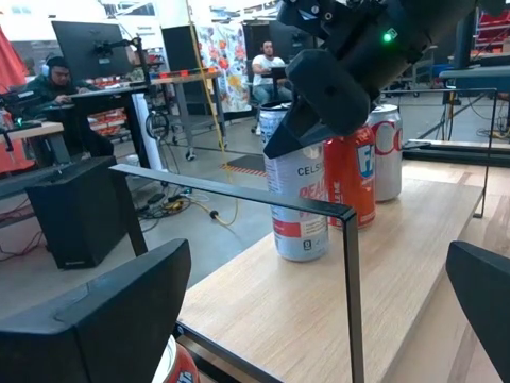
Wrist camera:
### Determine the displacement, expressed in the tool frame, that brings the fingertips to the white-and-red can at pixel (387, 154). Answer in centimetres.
right: 11.7 cm, down: 4.9 cm, forward: 34.4 cm

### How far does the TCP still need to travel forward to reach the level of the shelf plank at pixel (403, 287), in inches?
6.1 in

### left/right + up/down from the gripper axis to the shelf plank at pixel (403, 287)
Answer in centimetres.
right: 8.8 cm, down: 12.1 cm

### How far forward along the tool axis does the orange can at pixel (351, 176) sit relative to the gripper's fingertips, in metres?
0.273 m

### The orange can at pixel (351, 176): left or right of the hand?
right

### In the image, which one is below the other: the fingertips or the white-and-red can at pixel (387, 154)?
the fingertips

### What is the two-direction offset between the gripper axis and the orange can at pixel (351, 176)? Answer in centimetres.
right: 5.8 cm, down: 5.6 cm

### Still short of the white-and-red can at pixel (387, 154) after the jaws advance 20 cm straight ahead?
yes

